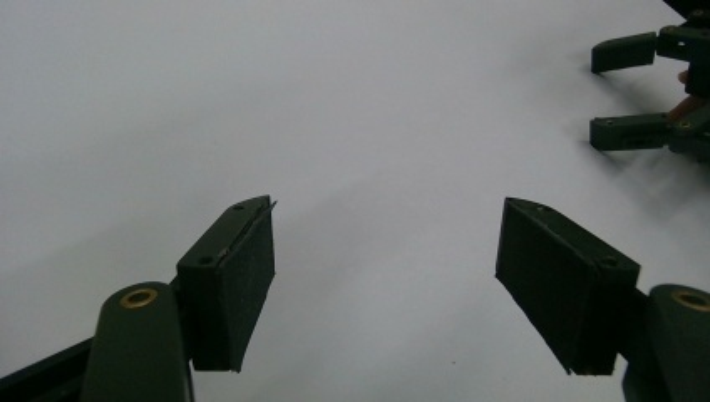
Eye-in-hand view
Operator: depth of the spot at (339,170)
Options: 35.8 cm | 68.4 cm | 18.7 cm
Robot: 18.7 cm
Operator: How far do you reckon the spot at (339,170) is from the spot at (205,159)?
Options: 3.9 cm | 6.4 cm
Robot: 6.4 cm
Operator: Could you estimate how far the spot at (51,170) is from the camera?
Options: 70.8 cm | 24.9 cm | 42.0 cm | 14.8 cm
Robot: 14.8 cm
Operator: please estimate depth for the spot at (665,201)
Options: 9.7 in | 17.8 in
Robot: 9.7 in
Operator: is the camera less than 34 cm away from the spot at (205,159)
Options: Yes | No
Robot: Yes
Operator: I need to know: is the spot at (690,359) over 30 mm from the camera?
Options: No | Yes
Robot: Yes
